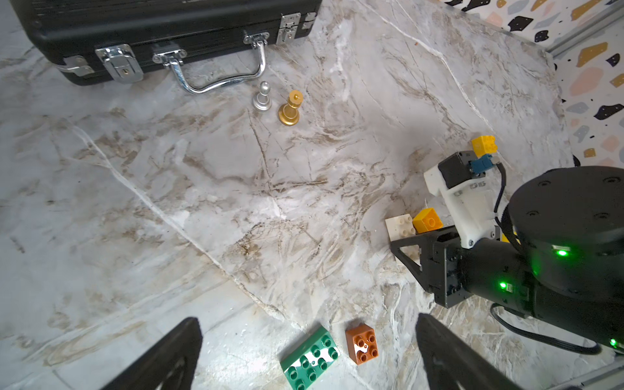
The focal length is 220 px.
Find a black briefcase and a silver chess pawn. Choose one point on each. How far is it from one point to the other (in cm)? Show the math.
Black briefcase: at (102, 39), depth: about 19.6 cm
Silver chess pawn: at (261, 99), depth: about 28.3 cm
Gap in the image plane: about 12.4 cm
Depth gap = 28.3 - 19.6 = 8.7 cm
Total distance = sqrt(gap in the image plane^2 + depth gap^2) = sqrt(12.4^2 + 8.7^2) = 15.1 cm
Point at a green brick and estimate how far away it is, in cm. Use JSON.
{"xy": [308, 362], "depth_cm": 24.5}
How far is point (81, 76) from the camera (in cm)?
21.4
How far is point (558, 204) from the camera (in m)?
0.14
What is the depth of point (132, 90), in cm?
24.9
